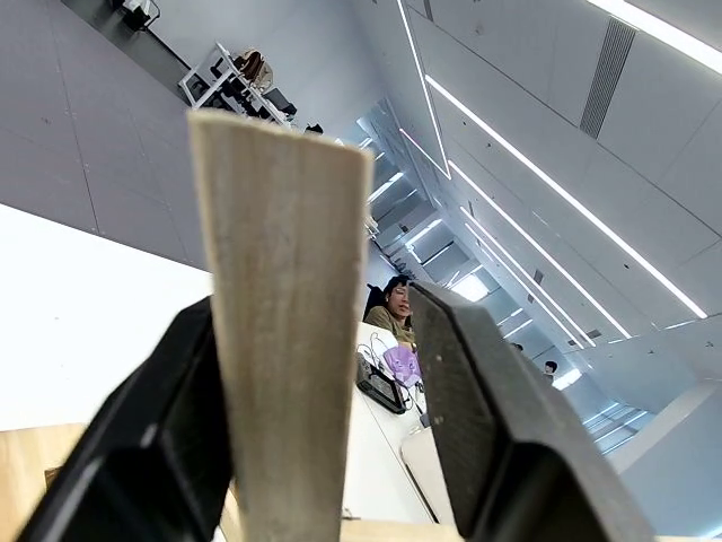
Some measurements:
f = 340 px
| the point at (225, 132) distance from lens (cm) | 5.1 |
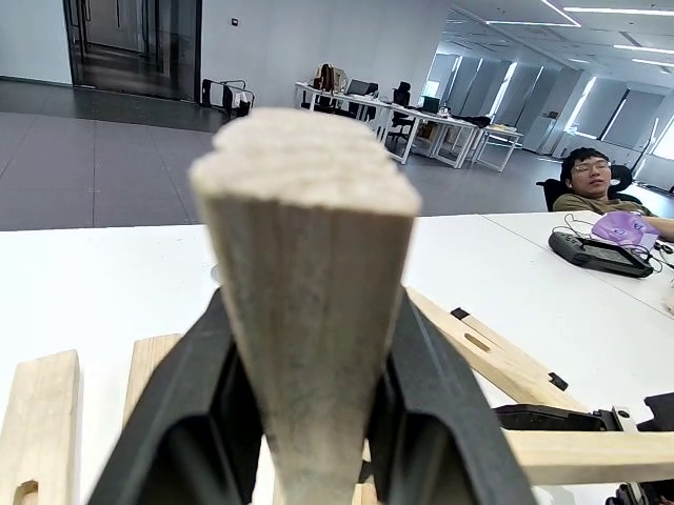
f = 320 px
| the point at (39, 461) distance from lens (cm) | 17.0 |
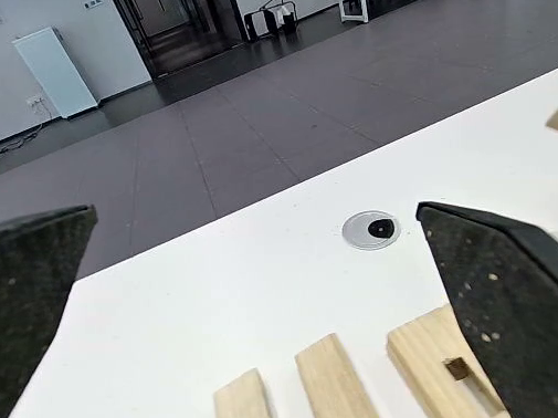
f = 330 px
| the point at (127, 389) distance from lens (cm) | 30.3 |
